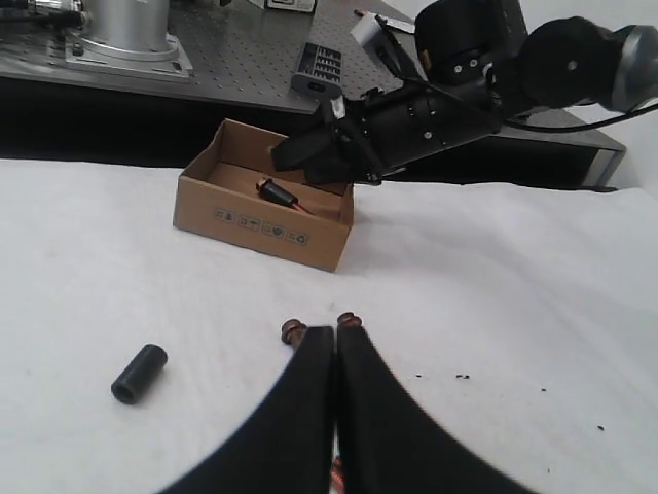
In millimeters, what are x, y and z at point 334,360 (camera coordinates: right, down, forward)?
(1, 27, 100)

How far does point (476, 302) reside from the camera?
47.6 cm

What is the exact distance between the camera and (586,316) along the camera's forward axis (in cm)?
50.5

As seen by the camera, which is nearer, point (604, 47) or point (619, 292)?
point (604, 47)

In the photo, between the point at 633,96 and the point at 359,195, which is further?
the point at 359,195

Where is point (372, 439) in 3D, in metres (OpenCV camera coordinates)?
(0.006, 0.030, 0.072)

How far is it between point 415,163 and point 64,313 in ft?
1.655

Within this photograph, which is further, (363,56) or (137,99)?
(363,56)

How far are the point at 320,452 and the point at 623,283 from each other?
616mm

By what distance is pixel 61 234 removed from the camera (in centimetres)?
40.0

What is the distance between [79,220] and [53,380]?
0.162 meters

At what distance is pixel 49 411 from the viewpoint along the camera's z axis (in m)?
0.278

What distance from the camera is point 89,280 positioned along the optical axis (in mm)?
366

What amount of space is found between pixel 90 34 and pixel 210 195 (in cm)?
28.4

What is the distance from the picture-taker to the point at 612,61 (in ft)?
1.127

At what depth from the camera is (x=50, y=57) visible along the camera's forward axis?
0.536 m

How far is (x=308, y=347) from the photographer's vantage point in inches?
4.05

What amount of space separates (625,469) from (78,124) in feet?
1.857

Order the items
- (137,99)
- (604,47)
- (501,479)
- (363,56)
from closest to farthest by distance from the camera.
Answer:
(501,479) → (604,47) → (137,99) → (363,56)

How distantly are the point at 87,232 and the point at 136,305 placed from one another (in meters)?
0.093

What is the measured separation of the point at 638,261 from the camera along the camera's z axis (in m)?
0.643

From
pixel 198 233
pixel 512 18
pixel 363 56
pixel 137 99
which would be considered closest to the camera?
pixel 512 18

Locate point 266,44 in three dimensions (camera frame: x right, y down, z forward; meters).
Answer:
(-0.100, -0.288, 0.814)
